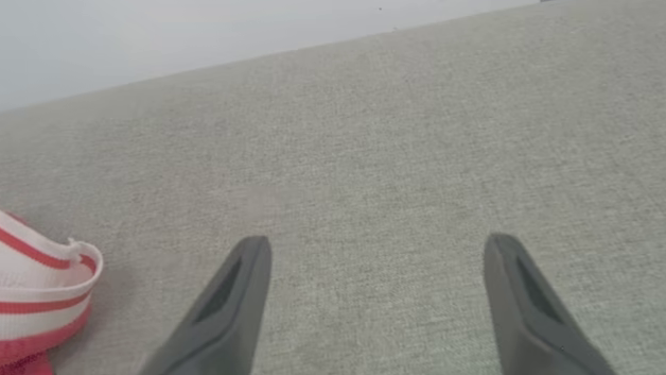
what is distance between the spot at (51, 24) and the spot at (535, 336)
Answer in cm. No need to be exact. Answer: 57
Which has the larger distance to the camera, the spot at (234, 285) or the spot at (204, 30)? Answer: spot at (204, 30)
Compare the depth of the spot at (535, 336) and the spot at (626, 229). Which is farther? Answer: spot at (626, 229)
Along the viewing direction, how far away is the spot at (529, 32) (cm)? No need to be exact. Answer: 32
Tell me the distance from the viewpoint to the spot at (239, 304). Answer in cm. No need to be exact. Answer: 9
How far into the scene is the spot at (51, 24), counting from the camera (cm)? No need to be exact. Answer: 53
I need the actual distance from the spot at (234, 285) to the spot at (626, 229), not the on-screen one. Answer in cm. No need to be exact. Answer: 15
